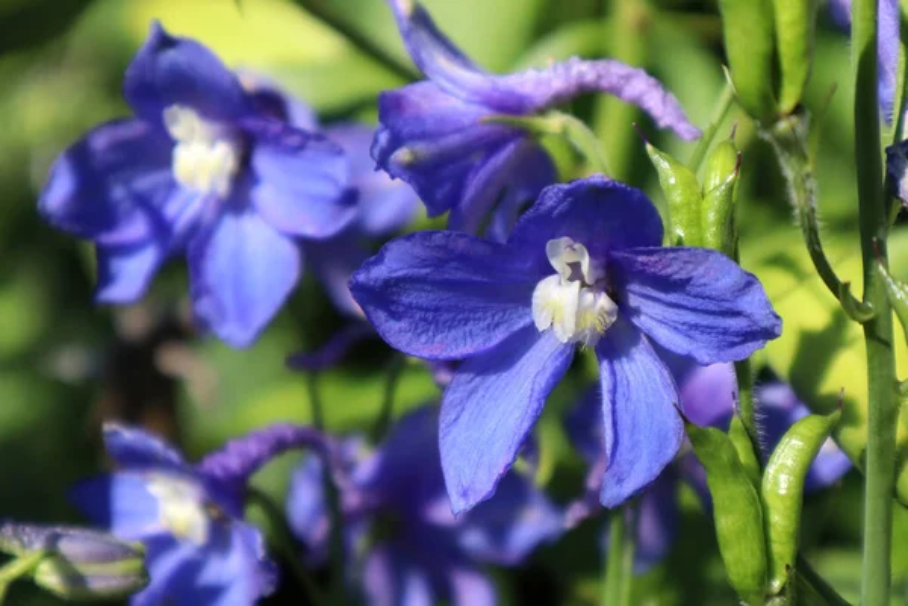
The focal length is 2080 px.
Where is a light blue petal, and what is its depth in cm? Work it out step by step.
Pixel: (495, 411)
Endpoints: (451, 509), (539, 332)
Span in pixels = √((539 - 451)² + (509 - 332)²) = 198 px
True span ≈ 1.8 cm
Depth = focal length × true span / span in pixels = 2080 × 1.8 / 198 = 18.9 cm
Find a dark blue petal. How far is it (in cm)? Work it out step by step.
Pixel: (445, 294)
Endpoints: (351, 291), (531, 294)
Span in pixels = √((531 - 351)² + (294 - 291)²) = 180 px
True span ≈ 1.6 cm
Depth = focal length × true span / span in pixels = 2080 × 1.6 / 180 = 18.5 cm
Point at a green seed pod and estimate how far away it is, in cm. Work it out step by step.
Pixel: (790, 491)
Endpoints: (771, 593), (808, 415)
Span in pixels = √((808 - 771)² + (593 - 415)²) = 182 px
True span ≈ 1.5 cm
Depth = focal length × true span / span in pixels = 2080 × 1.5 / 182 = 17.1 cm
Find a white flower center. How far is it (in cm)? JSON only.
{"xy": [572, 296], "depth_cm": 18.6}
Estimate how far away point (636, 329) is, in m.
0.19
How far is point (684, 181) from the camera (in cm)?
17.1
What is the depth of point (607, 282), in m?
0.19
